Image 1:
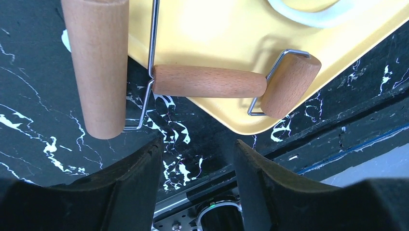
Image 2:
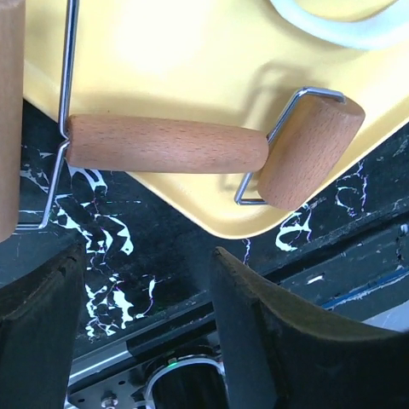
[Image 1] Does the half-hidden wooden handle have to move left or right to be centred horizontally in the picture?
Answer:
Left.
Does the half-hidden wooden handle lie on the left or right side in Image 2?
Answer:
Right.
